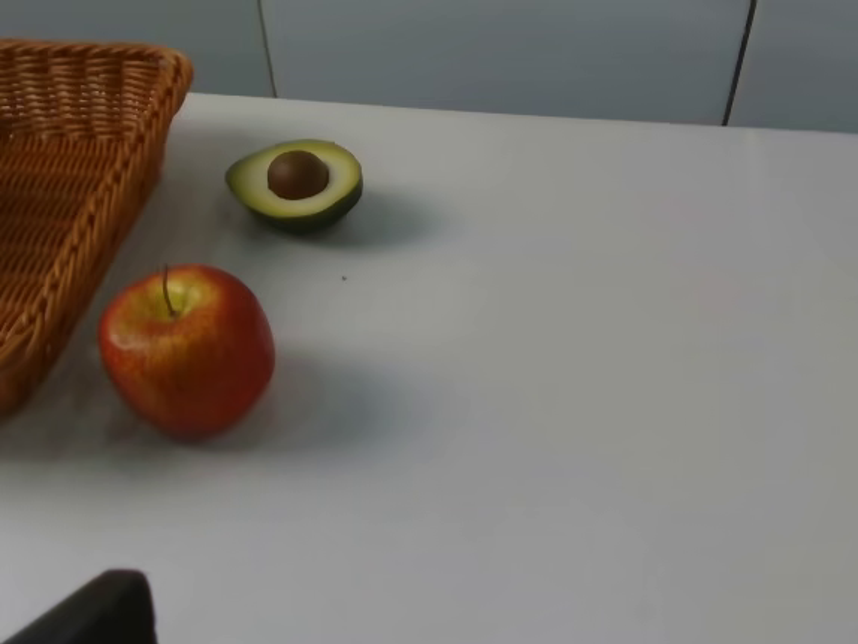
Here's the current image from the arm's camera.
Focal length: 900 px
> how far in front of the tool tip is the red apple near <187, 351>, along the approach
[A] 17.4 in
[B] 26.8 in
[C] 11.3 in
C
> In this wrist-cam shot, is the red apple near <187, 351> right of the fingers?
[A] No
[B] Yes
A
